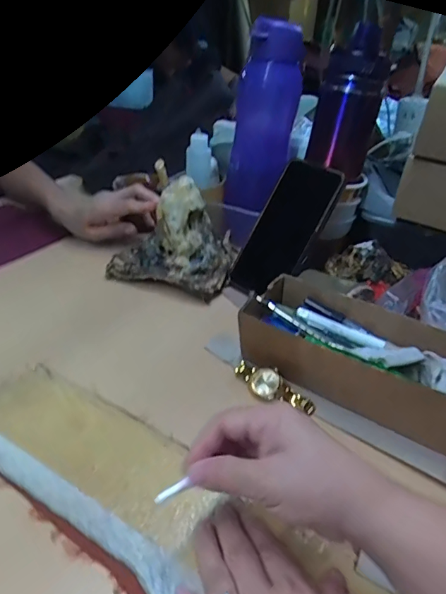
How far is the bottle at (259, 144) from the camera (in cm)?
58.2
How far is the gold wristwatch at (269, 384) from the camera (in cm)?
42.3
